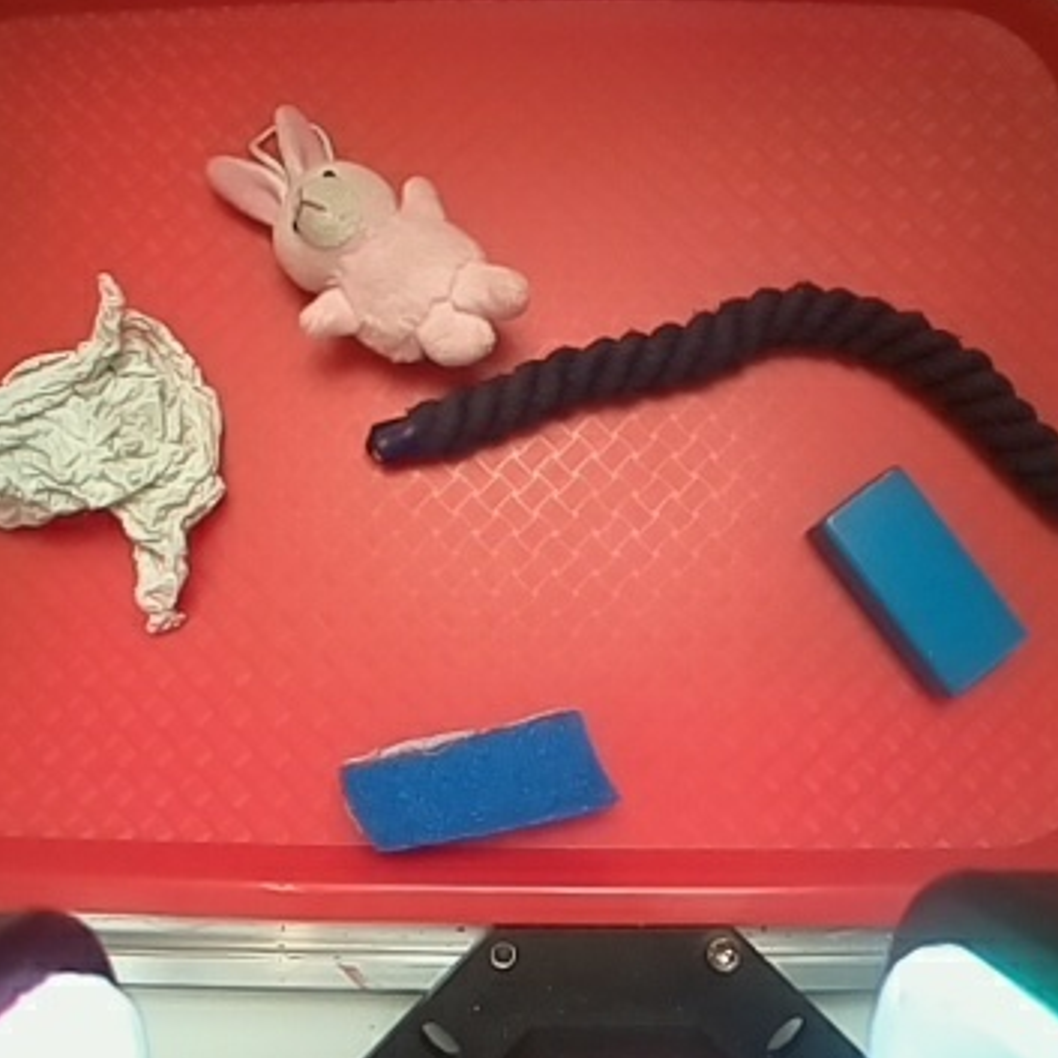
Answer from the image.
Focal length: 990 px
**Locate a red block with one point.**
This image doesn't seem to have a red block in it.

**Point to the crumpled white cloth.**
(64, 442)

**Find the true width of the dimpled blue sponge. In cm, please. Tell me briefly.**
About 3.2 cm.

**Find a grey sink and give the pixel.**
This image doesn't seem to have a grey sink in it.

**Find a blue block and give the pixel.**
(915, 579)

